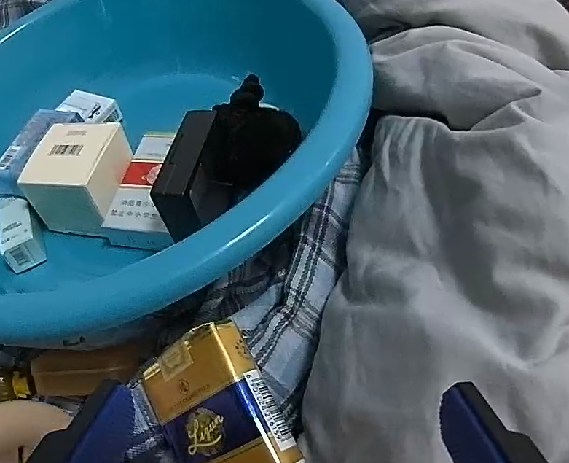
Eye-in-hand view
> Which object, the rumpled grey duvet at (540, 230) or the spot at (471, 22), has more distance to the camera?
The spot at (471, 22)
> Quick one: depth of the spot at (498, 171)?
17.4 centimetres
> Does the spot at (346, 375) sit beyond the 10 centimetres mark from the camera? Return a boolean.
True
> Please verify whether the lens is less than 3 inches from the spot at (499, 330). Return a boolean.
False
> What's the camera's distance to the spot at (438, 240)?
20.1 centimetres
